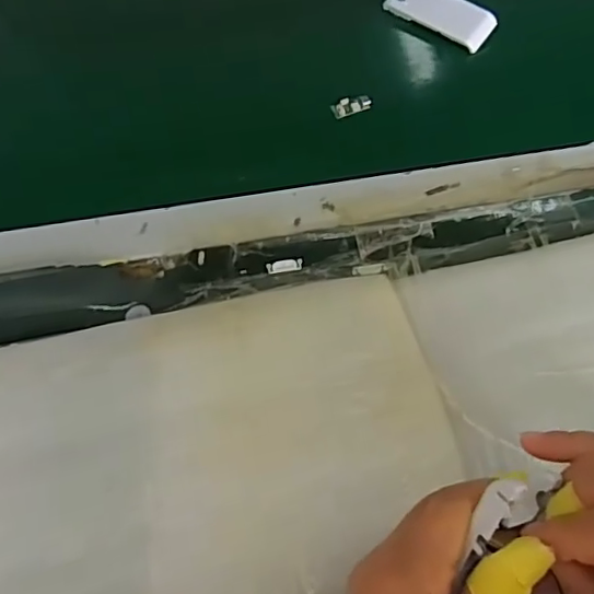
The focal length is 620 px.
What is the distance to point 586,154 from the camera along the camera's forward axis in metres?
0.445

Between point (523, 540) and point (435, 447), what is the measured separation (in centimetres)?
11.9

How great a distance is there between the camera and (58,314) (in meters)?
0.425

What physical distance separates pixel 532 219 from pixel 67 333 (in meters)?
0.322

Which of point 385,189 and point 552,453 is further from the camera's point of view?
point 385,189

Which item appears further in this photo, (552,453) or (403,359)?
(403,359)

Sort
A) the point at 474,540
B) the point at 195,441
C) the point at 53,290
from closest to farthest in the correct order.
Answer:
the point at 474,540
the point at 195,441
the point at 53,290

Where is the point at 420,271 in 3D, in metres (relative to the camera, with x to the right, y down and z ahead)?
(0.085, -0.018, 0.410)

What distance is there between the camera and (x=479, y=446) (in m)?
0.354

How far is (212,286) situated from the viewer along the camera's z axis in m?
0.427

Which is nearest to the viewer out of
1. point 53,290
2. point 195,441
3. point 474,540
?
point 474,540

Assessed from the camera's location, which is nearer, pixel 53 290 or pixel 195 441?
pixel 195 441

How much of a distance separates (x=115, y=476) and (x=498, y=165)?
328mm

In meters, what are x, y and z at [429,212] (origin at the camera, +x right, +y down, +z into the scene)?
(0.097, -0.062, 0.437)

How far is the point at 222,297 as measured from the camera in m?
0.416

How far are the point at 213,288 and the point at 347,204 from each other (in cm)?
11.2

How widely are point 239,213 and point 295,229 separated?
4.4 centimetres

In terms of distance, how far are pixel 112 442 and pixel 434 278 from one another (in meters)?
0.218

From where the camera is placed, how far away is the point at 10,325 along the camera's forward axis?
42.6 cm

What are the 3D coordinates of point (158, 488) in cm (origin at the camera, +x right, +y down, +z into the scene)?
(-7.2, 10.0, 36.3)

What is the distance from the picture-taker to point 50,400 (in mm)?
398

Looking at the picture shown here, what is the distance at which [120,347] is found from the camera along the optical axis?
0.405 metres

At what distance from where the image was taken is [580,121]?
66.4cm
